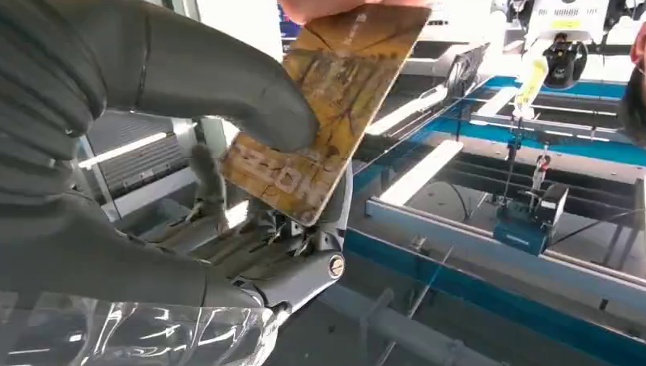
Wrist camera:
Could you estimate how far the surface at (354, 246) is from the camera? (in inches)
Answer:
~99in
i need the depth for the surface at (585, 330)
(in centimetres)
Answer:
~178cm
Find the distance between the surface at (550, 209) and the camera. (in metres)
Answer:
~1.87m
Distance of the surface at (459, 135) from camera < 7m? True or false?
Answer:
true
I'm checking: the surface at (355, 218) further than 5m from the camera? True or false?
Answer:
false
